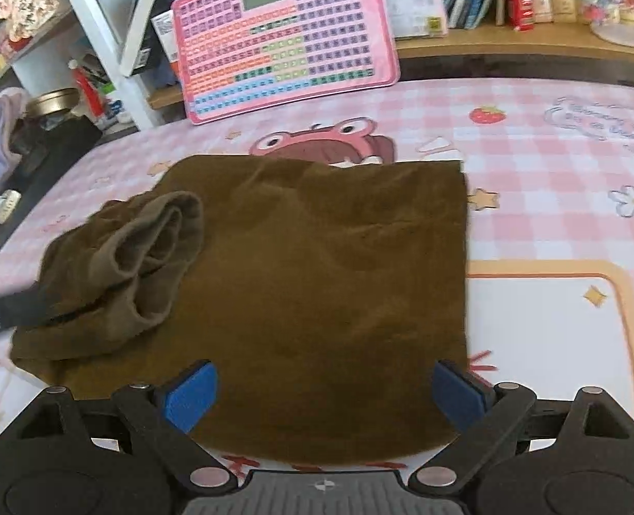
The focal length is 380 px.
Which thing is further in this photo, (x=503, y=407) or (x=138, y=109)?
(x=138, y=109)

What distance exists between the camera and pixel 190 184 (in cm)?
33.1

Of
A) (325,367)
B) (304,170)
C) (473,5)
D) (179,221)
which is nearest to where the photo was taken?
(325,367)

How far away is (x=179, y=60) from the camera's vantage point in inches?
19.99

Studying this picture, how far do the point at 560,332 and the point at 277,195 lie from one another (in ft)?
0.717

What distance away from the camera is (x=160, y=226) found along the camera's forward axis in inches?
10.07

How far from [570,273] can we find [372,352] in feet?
0.436

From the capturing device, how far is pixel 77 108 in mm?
734

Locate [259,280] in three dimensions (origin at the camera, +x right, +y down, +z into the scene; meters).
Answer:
(-0.035, 0.014, 0.233)

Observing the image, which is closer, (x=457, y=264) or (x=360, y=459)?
(x=360, y=459)

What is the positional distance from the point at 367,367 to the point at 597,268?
0.516ft

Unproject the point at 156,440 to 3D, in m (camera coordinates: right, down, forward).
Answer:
(-0.031, 0.035, 0.064)

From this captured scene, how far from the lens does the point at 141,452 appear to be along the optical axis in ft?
0.210

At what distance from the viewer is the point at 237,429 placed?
18.2 centimetres

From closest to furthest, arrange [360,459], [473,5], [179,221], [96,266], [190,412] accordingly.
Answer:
[190,412] < [360,459] < [96,266] < [179,221] < [473,5]

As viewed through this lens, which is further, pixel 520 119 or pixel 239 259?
pixel 520 119

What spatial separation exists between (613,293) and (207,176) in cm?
32.4

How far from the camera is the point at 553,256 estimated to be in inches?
8.26

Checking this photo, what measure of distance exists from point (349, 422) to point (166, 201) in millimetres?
199

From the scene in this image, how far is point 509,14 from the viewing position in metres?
0.411

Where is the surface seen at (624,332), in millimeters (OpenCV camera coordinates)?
(170, 39, 159)

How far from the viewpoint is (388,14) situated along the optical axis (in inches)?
17.09

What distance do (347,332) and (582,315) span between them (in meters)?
0.135
